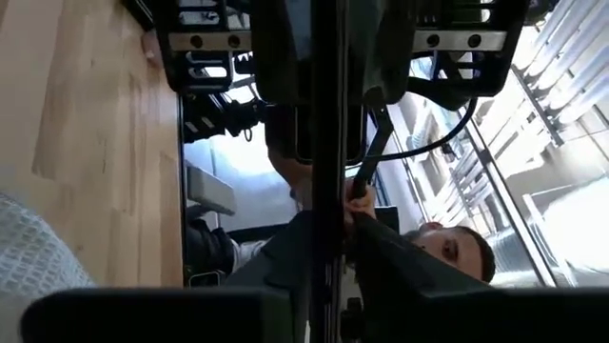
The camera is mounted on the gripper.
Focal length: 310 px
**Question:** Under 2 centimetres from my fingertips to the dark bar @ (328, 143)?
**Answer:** no

